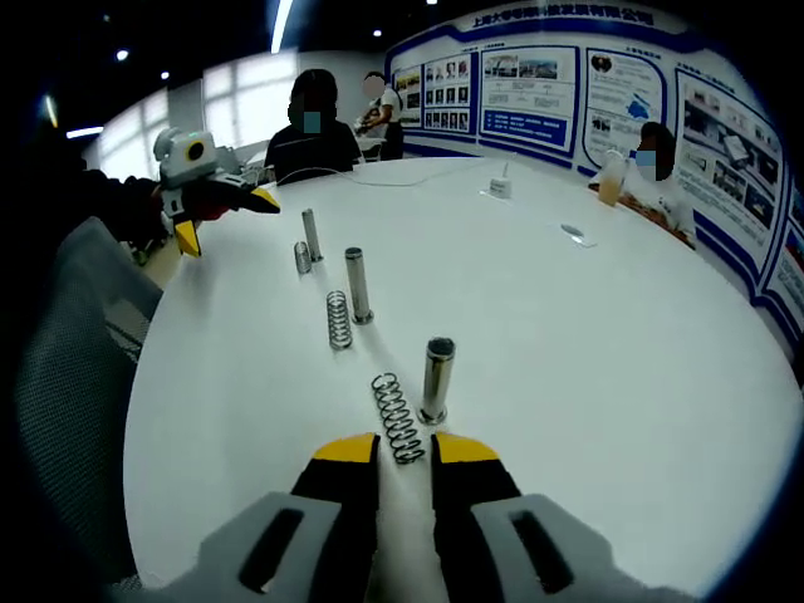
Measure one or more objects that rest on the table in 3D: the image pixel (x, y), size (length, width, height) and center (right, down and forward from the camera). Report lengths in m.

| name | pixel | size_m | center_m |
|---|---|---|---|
| silver metal cylinder | [440, 353] | [0.012, 0.010, 0.059] | [0.016, 0.042, 0.118] |

